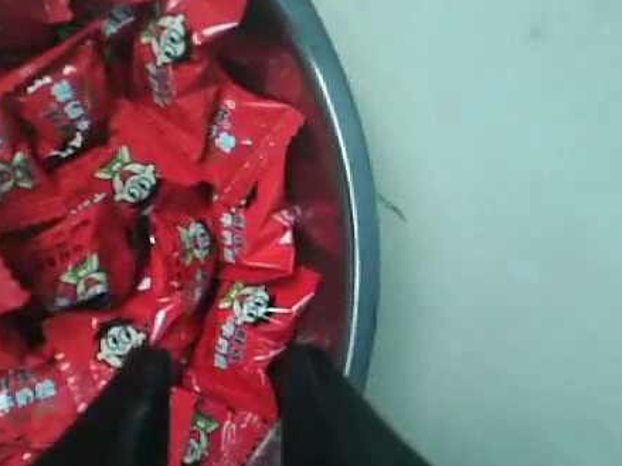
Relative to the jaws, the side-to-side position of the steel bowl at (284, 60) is 1.4cm to the right.
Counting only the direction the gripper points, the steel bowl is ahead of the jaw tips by 6.9cm.
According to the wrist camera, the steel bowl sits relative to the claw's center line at 4.7cm up.
